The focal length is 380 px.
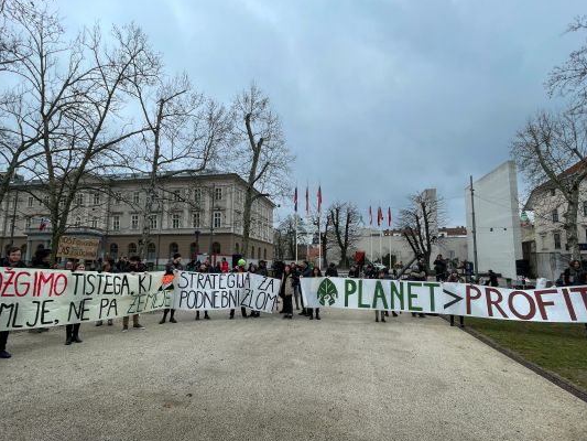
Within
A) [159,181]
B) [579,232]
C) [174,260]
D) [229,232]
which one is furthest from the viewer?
[229,232]

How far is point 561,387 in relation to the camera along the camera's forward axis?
6.12 meters

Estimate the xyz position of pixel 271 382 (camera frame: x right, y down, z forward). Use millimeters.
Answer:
(-343, 2470, 5748)

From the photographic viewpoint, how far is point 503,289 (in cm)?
1176

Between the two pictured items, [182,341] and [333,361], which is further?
[182,341]

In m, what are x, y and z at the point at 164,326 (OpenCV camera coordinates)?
(-3.73, 3.08, 10.75)

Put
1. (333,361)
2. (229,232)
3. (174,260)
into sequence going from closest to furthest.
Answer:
(333,361) → (174,260) → (229,232)

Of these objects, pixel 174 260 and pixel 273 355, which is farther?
pixel 174 260

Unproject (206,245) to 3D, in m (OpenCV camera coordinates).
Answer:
(-15.90, 4.54, 68.00)

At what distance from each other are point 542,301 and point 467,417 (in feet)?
27.5

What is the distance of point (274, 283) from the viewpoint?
13.6 metres

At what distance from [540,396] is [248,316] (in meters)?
9.26

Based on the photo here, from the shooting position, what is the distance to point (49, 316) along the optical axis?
795cm

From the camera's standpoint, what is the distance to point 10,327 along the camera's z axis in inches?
280

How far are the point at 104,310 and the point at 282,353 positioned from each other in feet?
16.4

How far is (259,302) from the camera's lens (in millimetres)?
13255

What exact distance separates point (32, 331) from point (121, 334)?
8.13 ft

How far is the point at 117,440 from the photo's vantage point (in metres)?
3.79

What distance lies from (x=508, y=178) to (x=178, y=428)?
89.3 feet

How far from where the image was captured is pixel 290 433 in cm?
405

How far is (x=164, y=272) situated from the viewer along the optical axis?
11.8 meters

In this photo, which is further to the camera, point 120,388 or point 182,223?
point 182,223

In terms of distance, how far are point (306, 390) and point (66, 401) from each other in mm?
3190
